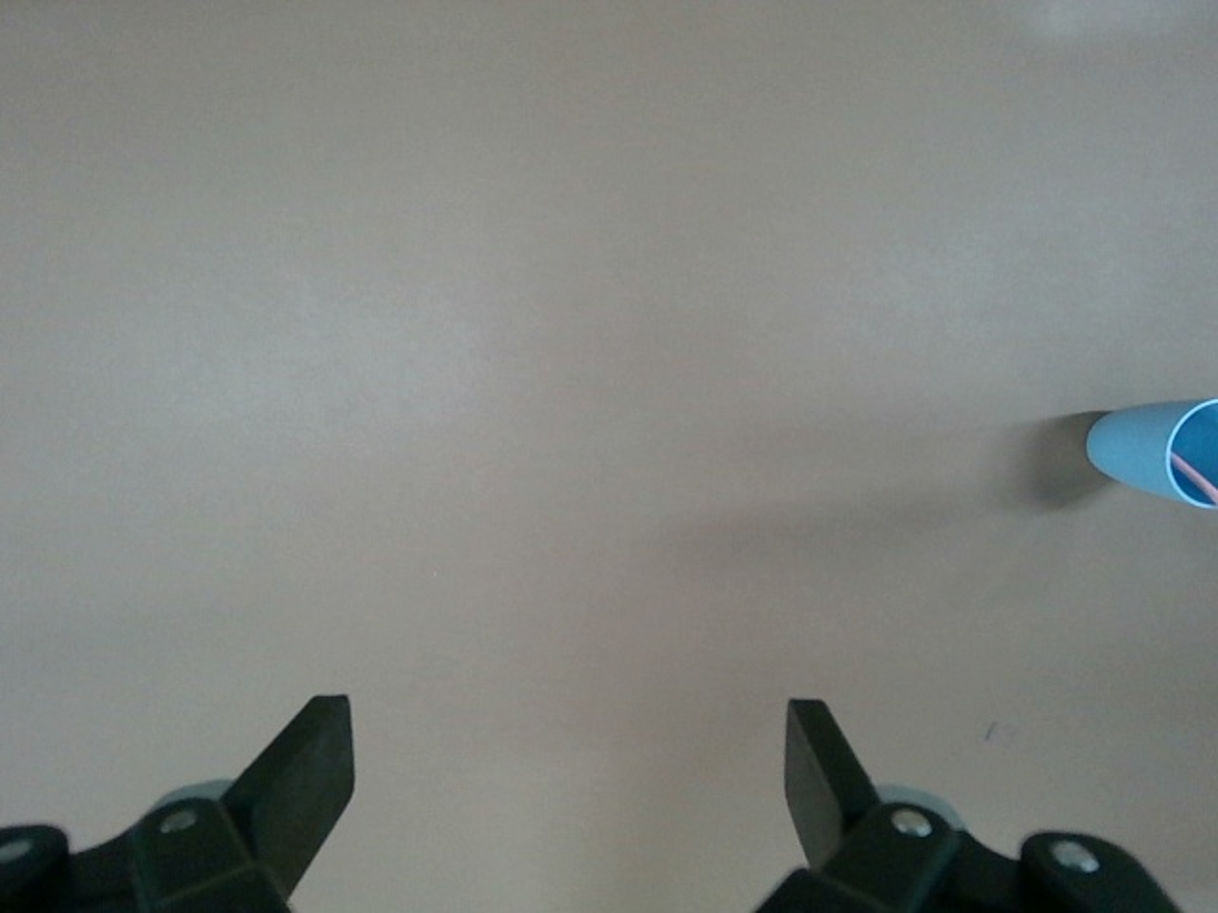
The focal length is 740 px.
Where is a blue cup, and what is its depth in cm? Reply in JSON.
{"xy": [1144, 449], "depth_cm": 54.0}
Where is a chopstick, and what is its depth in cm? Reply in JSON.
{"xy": [1188, 470], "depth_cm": 54.7}
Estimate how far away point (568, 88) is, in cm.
57.4
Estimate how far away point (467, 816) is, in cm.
63.8
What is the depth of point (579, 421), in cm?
60.3
